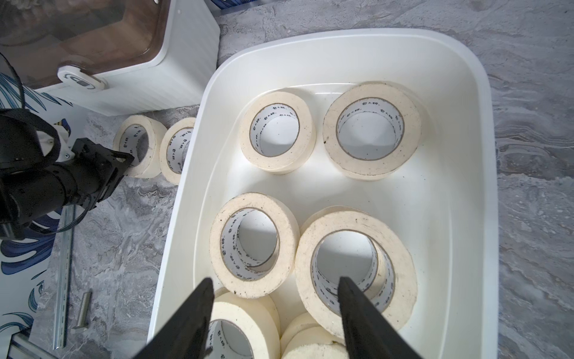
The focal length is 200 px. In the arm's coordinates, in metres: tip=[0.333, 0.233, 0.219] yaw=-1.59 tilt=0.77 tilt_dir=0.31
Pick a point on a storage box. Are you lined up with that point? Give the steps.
Storage box: at (189, 186)
Going straight down, the gripper lands at: (315, 257)
Offset right in the picture ~ -0.175 m
Offset up in the picture ~ 0.083 m
Picture right, in the arm's axes = (cos(yaw), sin(yaw)) = (cos(-1.59), sin(-1.59)) = (-0.019, -1.000)
Picture up, in the arm's axes = (-sin(yaw), cos(yaw)) = (1.000, -0.019)
Move = offset right * picture right + offset up * picture up = -0.175 * (-0.019, -1.000) + 0.083 * (1.000, -0.019) = (0.086, 0.173) m
Target = tip + move = (0.333, 0.233) + (0.086, 0.173) = (0.419, 0.406) m
Length of the move = sqrt(0.086**2 + 0.173**2) = 0.193 m
Lined up (within 0.02 m)? 0.193 >= 0.02, so no
